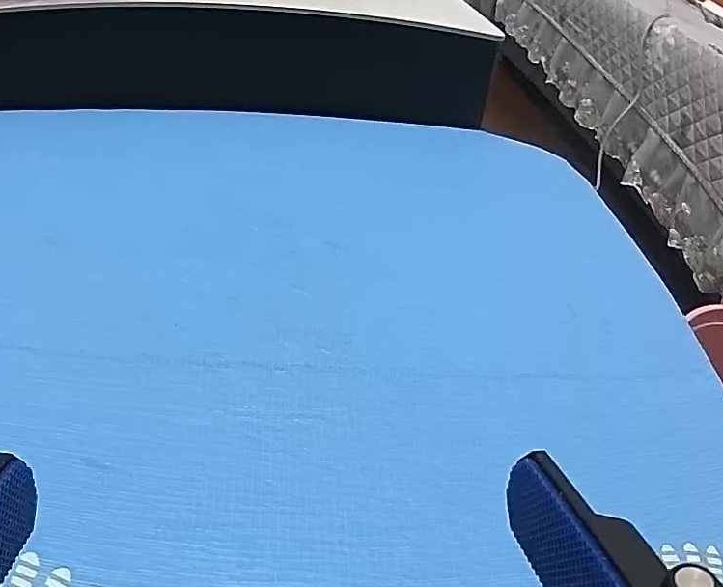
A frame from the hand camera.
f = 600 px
Guess how far the spot at pixel (62, 574) is from the lens. Measure in mm. -> About 188 millimeters from the camera.
Can you tell how far the spot at pixel (653, 377) is from the camera (mm)? -> Looks like 333 millimeters.
For the spot at pixel (592, 29) and the spot at pixel (249, 13), how much farther from the camera is the first (mm)? -> Around 747 millimeters deeper.
